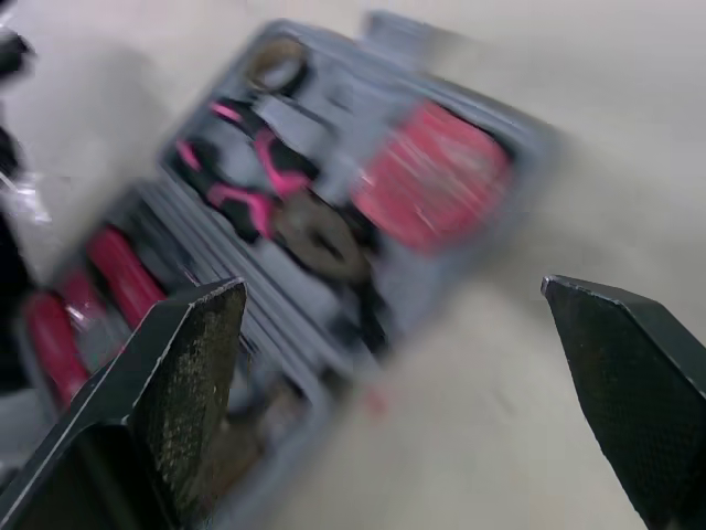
- more distant: the spot at (x=196, y=426) or the spot at (x=210, y=250): spot at (x=210, y=250)
- more distant: the spot at (x=353, y=205) or the spot at (x=24, y=330): spot at (x=24, y=330)
- more distant: the spot at (x=467, y=389) or the spot at (x=173, y=178): spot at (x=173, y=178)
- the spot at (x=445, y=275) depth from viewpoint (cm): 16
- the spot at (x=445, y=275) distance from the spot at (x=173, y=178) (cm): 17
- the spot at (x=210, y=250)–the spot at (x=24, y=330) distance (cm): 14
